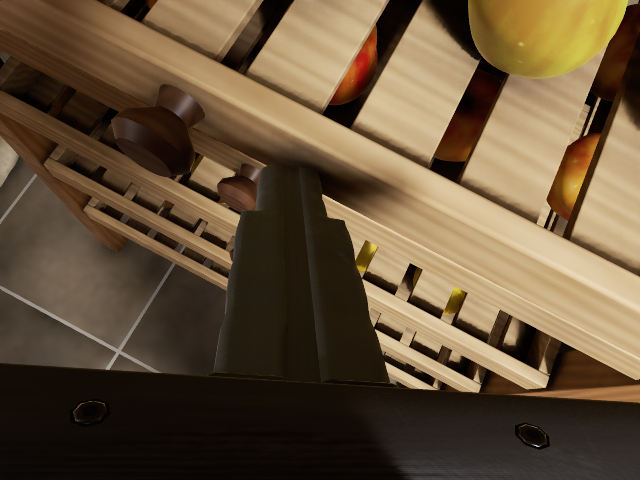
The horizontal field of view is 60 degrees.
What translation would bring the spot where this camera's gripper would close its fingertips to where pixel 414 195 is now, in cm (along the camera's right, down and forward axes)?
(4.4, 0.1, -2.4)

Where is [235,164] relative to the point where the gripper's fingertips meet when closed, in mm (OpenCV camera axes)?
(-45, -35, 168)

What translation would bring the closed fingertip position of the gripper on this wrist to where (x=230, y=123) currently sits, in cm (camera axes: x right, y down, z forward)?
(-2.0, -2.6, -0.7)

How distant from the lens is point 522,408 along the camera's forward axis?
8.1 cm

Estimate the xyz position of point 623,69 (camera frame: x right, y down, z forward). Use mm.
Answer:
(215, -121, 392)

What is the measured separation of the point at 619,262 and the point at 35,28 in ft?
0.806

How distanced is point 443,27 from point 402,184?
10.6 cm

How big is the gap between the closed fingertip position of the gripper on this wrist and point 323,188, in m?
0.015

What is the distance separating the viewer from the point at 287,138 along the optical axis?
189 millimetres

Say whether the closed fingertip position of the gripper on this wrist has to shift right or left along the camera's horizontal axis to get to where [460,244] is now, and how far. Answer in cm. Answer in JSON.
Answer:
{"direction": "right", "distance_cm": 6.3}

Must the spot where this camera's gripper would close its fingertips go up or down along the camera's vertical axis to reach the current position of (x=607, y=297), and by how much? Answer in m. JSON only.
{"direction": "down", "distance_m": 0.035}

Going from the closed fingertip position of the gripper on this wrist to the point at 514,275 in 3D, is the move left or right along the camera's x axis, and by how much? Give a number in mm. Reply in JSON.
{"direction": "right", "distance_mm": 83}

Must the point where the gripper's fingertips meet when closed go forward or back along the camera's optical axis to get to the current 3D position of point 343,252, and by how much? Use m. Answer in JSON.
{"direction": "back", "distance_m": 0.064}

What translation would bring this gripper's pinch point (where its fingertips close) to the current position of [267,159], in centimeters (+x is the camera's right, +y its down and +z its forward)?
(-0.8, -1.5, 0.6)

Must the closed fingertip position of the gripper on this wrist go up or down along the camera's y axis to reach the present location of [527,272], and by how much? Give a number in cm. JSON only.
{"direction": "down", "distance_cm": 2.8}

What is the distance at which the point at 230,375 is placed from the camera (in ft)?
0.303

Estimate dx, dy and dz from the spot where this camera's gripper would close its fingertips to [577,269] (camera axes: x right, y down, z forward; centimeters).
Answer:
(9.7, 2.6, -2.7)

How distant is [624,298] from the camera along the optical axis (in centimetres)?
17.9

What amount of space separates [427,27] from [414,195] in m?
0.105

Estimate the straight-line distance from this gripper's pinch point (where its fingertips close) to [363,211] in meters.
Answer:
0.030
